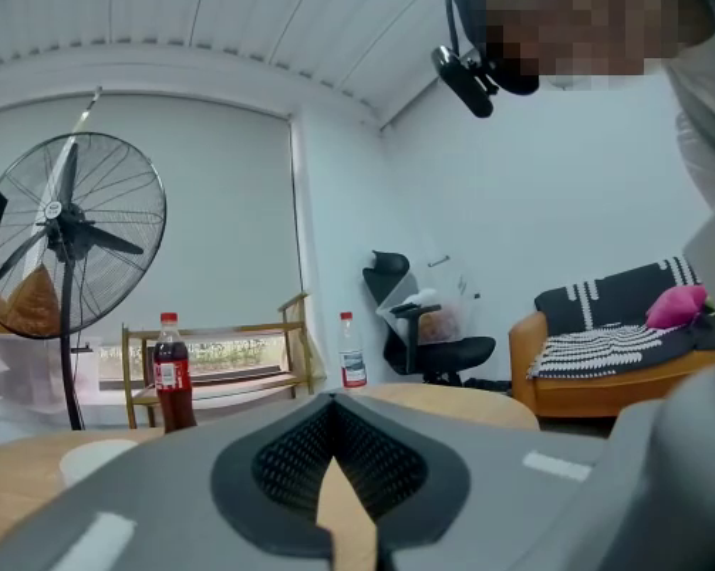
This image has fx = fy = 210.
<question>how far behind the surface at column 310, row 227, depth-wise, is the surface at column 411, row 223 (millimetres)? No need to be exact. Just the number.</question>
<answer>635</answer>
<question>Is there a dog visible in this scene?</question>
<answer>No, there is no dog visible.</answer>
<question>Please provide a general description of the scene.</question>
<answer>The photo shows a room with pale walls, seen from just behind a grey gripper above a light wooden tabletop. Two bottles with red caps stand ahead, with a large black fan to the left and a black office chair and a sofa draped with a patterned cover to the right. Part of a person is visible at the upper right.</answer>
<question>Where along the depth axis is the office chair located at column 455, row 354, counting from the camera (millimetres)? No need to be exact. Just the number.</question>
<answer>915</answer>
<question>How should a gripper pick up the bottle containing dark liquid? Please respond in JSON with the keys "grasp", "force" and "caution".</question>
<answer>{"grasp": "Close the jaws around the sides of the bottle's body, keeping it upright", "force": "Firm enough to prevent slipping, but gentle enough not to crush the bottle", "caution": "Lift slowly and avoid tilting or shaking, as the bottle holds liquid"}</answer>
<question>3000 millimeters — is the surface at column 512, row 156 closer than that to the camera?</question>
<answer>yes</answer>
